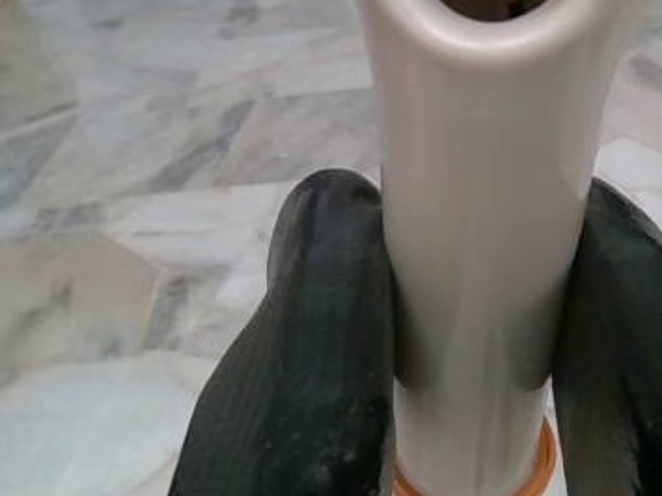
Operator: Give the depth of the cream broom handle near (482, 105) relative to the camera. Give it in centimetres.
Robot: 6.2 cm
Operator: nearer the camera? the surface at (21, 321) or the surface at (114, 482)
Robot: the surface at (114, 482)
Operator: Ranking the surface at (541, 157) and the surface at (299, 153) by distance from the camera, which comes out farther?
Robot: the surface at (299, 153)
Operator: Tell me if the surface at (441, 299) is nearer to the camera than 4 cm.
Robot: no
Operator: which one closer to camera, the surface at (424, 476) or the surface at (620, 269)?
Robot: the surface at (620, 269)
